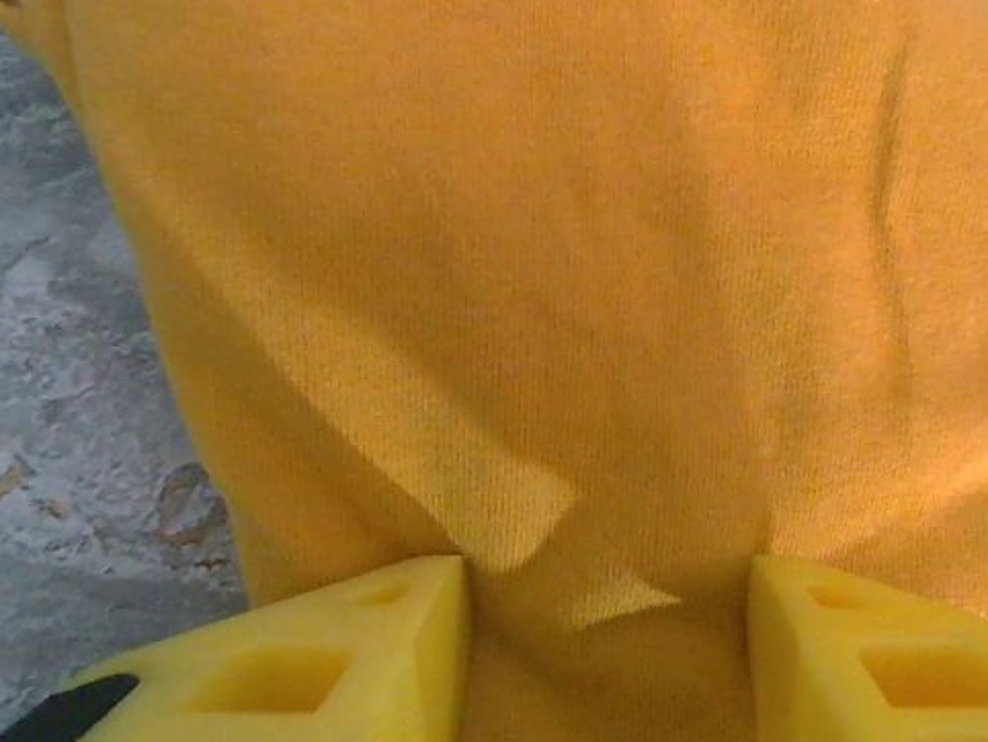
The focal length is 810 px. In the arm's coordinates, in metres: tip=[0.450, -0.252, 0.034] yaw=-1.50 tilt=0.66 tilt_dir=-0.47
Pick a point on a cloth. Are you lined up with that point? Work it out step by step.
Cloth: at (638, 195)
Going straight down, the gripper lands at: (607, 601)
Gap right in the image ~ 0.002 m
Gap up in the image ~ 0.047 m
Image right, in the arm's axes = (cos(yaw), sin(yaw)) = (cos(-1.50), sin(-1.50)) = (0.071, -0.997)
Image up, in the arm's axes = (-sin(yaw), cos(yaw)) = (0.997, 0.071)
Move = gap right * image right + gap up * image up = 0.002 * (0.071, -0.997) + 0.047 * (0.997, 0.071) = (0.047, 0.001) m
Goal = tip + move = (0.450, -0.252) + (0.047, 0.001) = (0.497, -0.251) m
Distance to move = sqrt(0.047**2 + 0.001**2) = 0.047 m
Lined up (within 0.02 m)? 0.047 >= 0.02, so no
